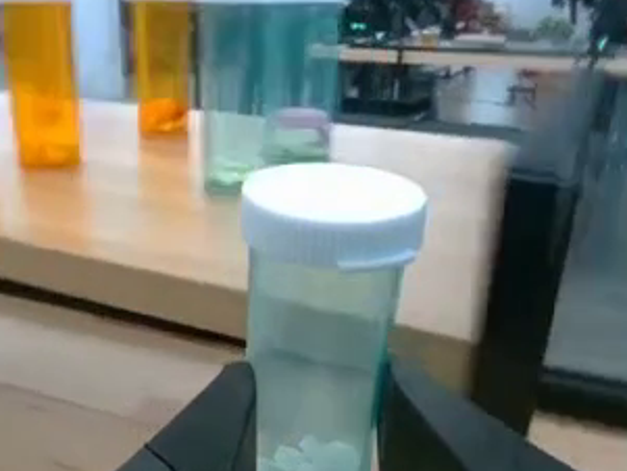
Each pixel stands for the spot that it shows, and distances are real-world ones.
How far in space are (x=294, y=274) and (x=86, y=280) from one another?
0.09 meters

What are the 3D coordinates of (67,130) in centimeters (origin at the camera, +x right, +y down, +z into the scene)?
(-8.7, -3.7, 23.4)

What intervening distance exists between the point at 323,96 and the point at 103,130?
0.373 ft

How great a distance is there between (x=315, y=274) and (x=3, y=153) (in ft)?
0.65

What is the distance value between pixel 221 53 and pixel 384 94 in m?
3.07

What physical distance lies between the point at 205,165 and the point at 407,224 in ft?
0.45

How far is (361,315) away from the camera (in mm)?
99

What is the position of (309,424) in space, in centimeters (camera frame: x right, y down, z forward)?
(-0.1, 2.9, 10.4)

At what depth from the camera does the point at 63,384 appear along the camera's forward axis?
0.36m

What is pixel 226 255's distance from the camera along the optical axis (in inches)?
6.59

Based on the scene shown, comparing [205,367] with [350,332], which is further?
[205,367]

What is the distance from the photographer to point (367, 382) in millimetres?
103

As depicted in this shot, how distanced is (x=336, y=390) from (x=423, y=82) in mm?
3304

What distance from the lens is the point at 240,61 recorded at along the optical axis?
0.685ft

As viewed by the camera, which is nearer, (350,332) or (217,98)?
(350,332)

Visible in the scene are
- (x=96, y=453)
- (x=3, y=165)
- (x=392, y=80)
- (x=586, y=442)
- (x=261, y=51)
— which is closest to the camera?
(x=261, y=51)

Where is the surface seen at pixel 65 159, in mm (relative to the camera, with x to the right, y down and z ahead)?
(-89, -27, 237)

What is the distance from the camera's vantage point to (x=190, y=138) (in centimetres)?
28.5

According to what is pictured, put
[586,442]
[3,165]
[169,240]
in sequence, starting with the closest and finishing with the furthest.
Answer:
[169,240] < [3,165] < [586,442]

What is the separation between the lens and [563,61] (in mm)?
2630

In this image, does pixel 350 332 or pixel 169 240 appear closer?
pixel 350 332

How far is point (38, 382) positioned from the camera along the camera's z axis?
14.24 inches

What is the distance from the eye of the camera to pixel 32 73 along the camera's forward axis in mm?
226
